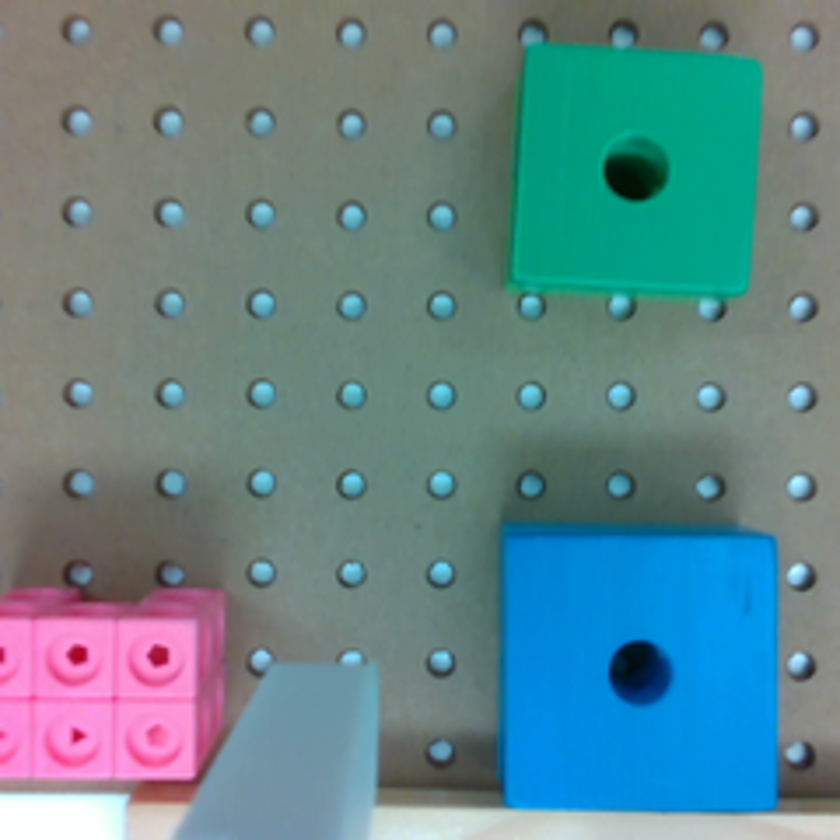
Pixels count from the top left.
**Question:** Do you know how wide the green block located at 635,187 is? Tell me briefly.
**Answer:** Roughly 60 millimetres.

**Question:** how far apart the blue block located at 638,635 and the green block located at 635,187
Tell me briefly.
**Answer:** Straight line: 120 millimetres.

**Question:** Give the depth of the green block located at 635,187 relative to the camera. Tell me briefly.
**Answer:** Close to 295 millimetres.

